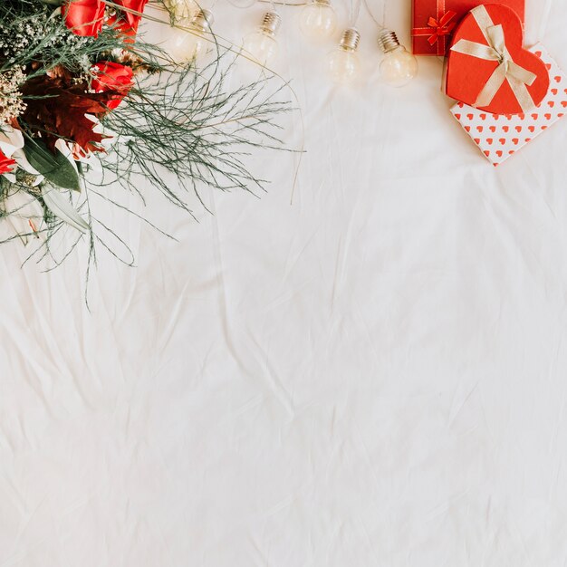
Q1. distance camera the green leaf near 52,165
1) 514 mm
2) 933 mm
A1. 2)

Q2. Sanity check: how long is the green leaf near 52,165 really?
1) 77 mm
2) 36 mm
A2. 1)

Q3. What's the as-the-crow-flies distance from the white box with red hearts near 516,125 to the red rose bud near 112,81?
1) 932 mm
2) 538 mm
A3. 2)

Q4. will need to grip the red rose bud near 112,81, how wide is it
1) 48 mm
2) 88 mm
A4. 1)

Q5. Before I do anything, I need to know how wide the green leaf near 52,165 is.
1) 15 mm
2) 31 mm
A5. 2)

